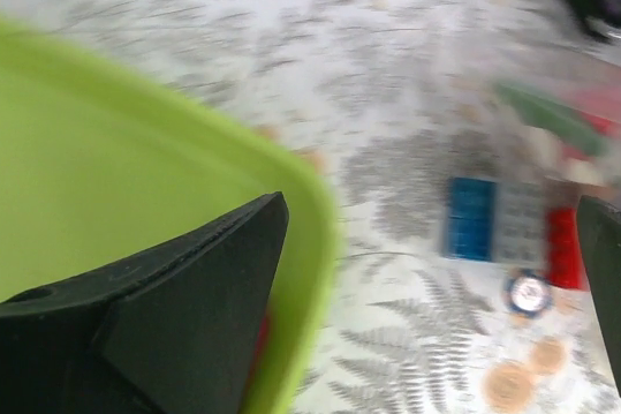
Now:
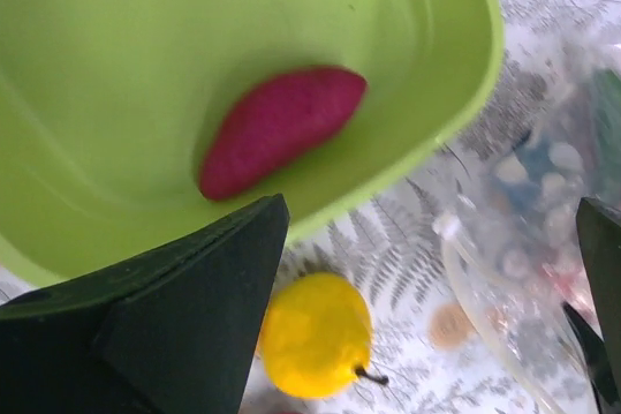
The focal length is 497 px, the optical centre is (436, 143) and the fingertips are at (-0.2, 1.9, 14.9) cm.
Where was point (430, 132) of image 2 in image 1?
[317, 270]
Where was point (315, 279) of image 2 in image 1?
out of view
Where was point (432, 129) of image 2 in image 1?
[318, 267]
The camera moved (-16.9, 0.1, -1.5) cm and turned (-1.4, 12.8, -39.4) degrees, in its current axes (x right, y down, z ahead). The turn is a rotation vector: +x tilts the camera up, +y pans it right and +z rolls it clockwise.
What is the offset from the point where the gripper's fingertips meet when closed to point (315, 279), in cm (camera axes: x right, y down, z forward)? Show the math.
Same point in image 1: out of view, so can't triangulate
Depth ≈ 31.9 cm
Right of the camera ≈ -7.9 cm
Down from the camera ≈ 8.8 cm
Offset = (right, down, depth) − fingertips = (-7.9, 8.8, 31.9) − (-0.2, 1.9, 14.9) = (-7.7, 6.9, 17.0) cm
Is that point where the fingertips would close? no
